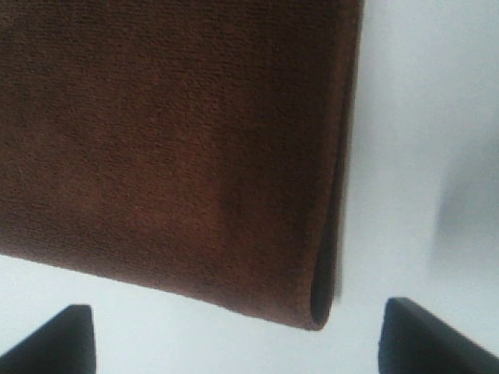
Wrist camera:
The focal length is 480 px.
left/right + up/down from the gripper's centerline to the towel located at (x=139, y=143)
Left: 3.3 cm; up: 3.4 cm.
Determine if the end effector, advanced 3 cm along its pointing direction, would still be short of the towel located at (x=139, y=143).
Yes.
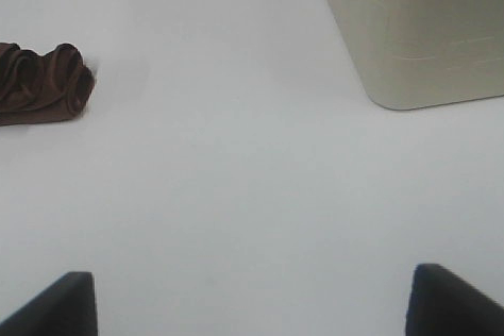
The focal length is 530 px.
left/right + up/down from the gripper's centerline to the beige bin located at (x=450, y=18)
Right: 15.8 cm; up: 3.4 cm.
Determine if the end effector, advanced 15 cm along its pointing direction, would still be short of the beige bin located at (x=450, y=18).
Yes.
